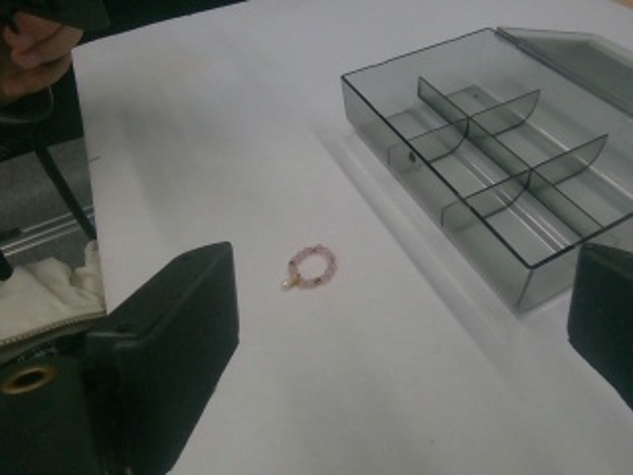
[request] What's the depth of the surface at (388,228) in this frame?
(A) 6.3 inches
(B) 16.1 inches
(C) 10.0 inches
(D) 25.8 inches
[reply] C
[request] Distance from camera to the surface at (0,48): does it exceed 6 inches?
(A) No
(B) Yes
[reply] B
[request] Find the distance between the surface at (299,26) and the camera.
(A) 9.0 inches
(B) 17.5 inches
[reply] B
